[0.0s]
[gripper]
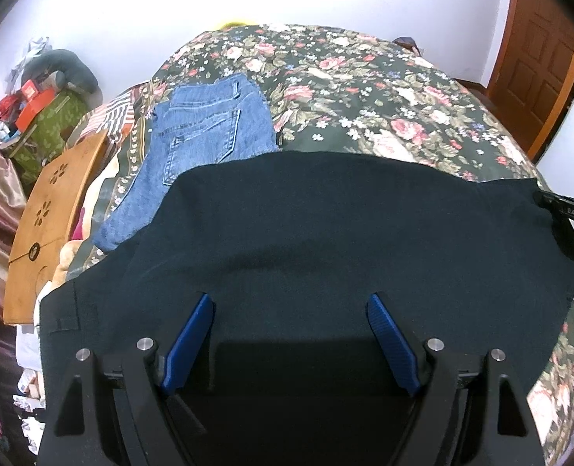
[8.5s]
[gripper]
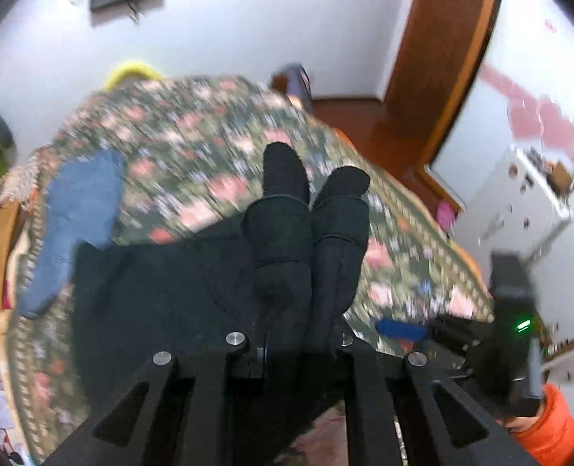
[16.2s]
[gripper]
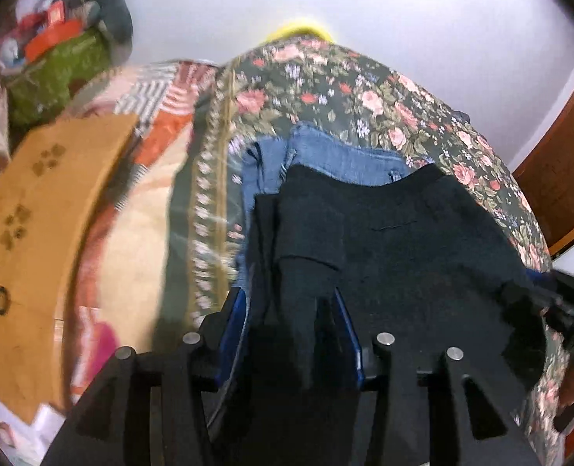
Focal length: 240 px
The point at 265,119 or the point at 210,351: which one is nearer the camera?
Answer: The point at 210,351.
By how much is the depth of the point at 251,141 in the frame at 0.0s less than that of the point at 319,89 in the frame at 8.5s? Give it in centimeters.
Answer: 145.1 centimeters.
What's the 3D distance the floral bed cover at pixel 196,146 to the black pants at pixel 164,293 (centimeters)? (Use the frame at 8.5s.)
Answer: Roughly 30.1 centimeters.
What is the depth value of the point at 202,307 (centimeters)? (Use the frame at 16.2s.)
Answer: Roughly 17.0 centimeters.
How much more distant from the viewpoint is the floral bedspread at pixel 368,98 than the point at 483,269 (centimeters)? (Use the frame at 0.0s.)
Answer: Roughly 17.4 centimeters.
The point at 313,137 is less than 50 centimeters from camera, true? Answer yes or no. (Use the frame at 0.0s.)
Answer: Yes.
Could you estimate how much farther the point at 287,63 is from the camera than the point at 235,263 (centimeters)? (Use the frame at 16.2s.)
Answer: Roughly 10.3 centimeters.
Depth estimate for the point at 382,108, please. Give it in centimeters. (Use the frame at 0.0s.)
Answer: Roughly 29.0 centimeters.
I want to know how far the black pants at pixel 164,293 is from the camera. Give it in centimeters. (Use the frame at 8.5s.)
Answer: Roughly 18.5 centimeters.
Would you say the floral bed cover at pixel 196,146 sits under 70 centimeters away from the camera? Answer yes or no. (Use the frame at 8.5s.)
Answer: Yes.
